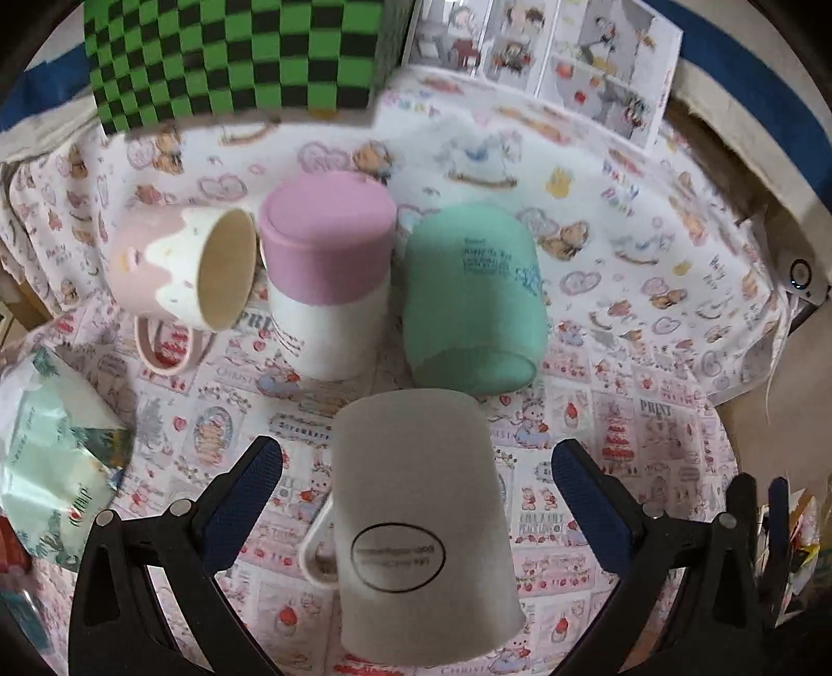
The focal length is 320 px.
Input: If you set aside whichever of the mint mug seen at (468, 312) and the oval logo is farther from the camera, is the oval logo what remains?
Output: yes
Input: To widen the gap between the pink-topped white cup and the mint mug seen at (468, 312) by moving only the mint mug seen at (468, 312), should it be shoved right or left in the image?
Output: right
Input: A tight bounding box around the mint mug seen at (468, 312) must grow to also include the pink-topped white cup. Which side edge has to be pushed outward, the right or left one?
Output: left
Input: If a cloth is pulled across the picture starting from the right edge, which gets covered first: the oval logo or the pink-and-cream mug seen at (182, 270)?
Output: the oval logo
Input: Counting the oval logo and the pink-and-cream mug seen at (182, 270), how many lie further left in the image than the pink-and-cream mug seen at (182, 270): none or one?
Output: none
